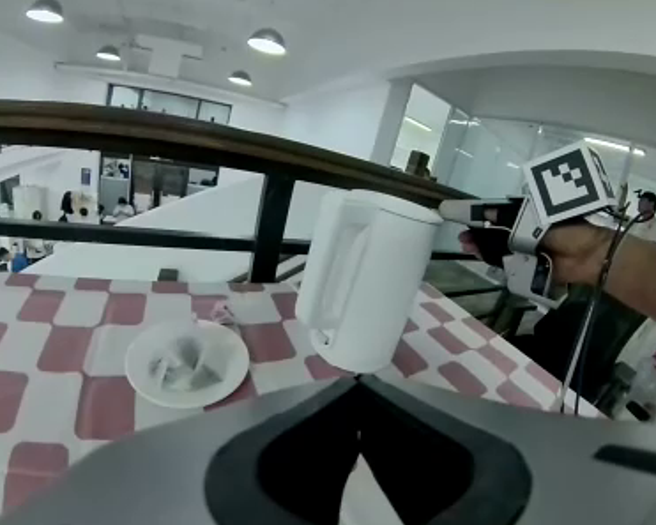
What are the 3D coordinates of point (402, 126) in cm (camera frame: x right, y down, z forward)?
(107.4, -200.1, 351.5)

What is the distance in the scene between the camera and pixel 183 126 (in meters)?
0.410

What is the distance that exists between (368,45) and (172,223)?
309.2 centimetres

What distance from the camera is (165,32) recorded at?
379.2cm

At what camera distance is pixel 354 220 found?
28.6cm

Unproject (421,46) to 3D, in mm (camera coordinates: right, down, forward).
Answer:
(906, -2154, 2074)

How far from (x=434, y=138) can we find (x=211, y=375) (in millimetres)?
4421

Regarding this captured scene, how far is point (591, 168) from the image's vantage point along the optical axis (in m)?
0.163

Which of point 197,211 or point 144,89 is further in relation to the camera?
point 144,89

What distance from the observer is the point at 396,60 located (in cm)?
241.0

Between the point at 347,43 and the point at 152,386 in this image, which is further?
the point at 347,43

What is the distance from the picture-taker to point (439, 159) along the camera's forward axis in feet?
12.644

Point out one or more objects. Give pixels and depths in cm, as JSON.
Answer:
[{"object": "black railing", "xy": [133, 121], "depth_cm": 37.0}, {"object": "pale tea bag", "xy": [193, 359], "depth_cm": 29.0}, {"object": "white saucer", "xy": [147, 373], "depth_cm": 26.7}, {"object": "white kettle", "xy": [363, 276], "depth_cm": 32.7}]

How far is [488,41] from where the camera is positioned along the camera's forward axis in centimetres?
147.0

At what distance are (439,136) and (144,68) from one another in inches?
240.69

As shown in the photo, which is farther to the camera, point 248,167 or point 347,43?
point 347,43

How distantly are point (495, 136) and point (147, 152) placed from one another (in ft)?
14.887

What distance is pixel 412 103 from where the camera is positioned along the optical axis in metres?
3.381
